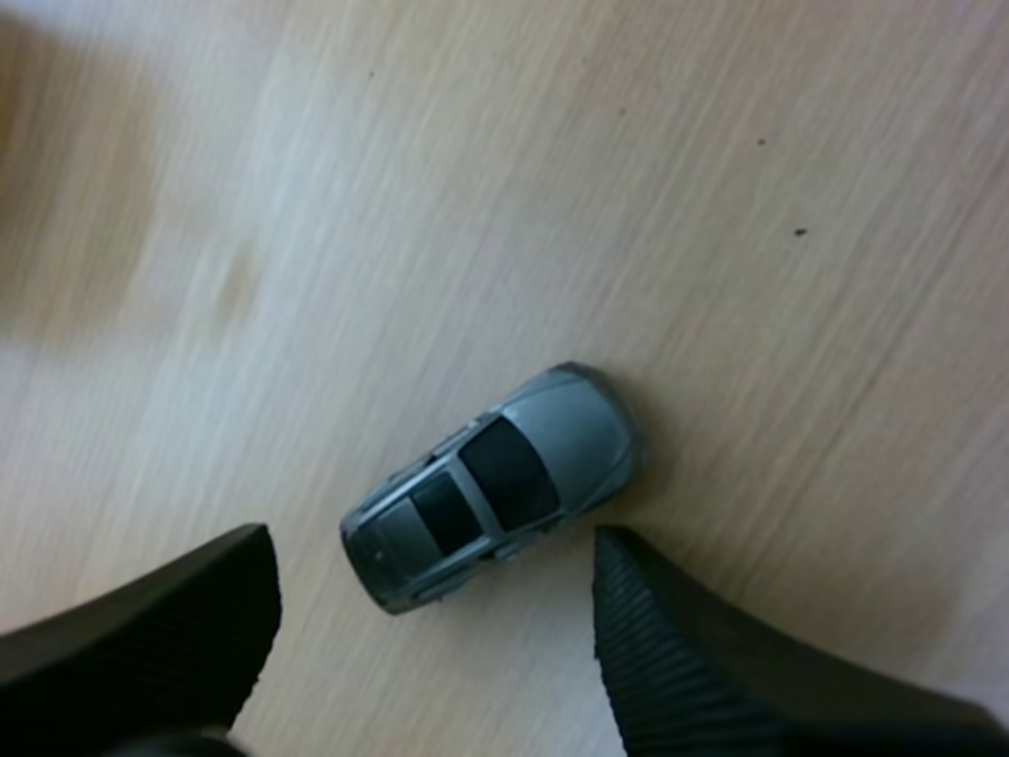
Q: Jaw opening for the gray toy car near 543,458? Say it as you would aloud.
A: one inch
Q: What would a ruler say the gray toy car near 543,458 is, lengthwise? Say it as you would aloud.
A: two inches
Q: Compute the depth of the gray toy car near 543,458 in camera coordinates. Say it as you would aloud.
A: four inches
